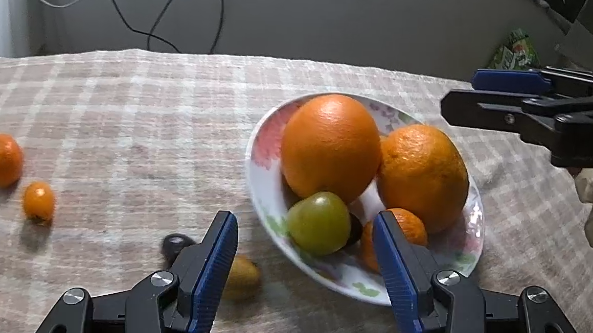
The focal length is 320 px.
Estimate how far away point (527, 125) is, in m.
0.11
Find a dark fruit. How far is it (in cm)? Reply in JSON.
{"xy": [173, 243], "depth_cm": 15.1}
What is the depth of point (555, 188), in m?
0.31
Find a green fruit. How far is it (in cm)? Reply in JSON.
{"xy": [318, 222], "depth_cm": 15.0}
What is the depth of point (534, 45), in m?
0.84
